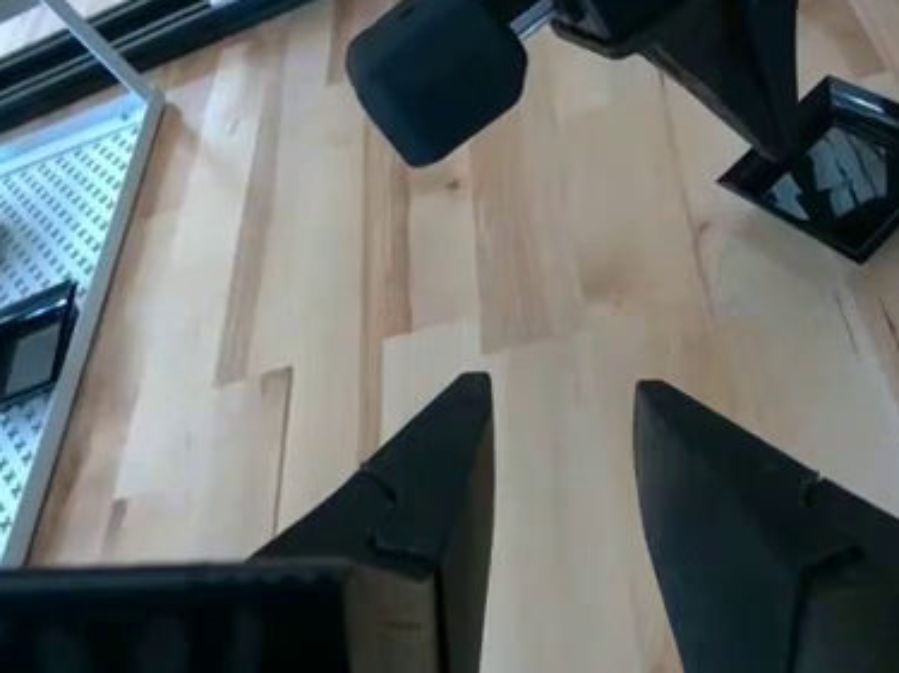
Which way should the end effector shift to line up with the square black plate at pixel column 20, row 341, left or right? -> Left.
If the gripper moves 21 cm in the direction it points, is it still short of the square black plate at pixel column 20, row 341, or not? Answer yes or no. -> Yes
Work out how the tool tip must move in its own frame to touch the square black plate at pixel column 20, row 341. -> Left 25.6 cm; down 11.1 cm; forward 26.2 cm.
